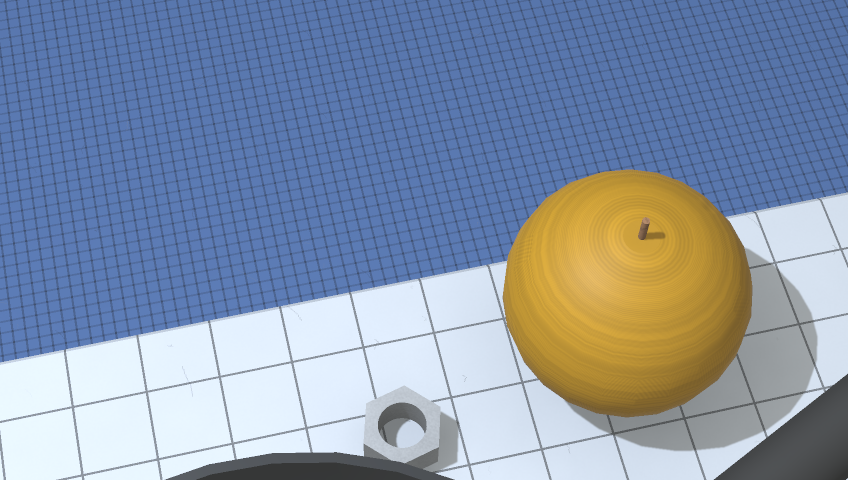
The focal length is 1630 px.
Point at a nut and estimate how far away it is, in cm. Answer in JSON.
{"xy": [407, 409], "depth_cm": 56.7}
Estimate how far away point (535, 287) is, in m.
0.531
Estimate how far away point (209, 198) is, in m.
1.501
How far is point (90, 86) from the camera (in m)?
1.560
